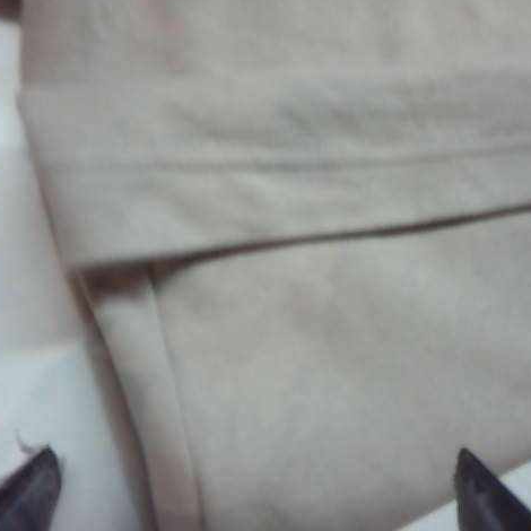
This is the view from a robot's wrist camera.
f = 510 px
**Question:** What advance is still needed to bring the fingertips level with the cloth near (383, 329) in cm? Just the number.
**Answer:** 6.3

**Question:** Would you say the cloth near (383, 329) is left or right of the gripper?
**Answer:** right

